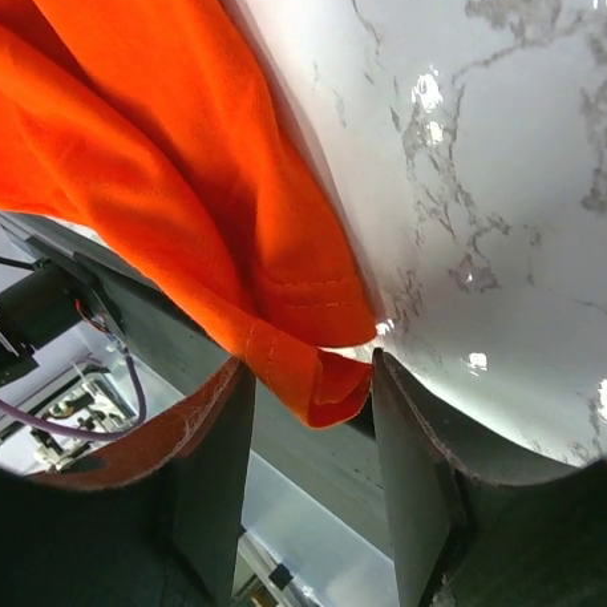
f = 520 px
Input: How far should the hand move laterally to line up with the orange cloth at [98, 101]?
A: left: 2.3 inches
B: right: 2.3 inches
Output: A
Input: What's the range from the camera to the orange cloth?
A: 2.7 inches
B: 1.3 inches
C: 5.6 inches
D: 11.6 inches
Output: C
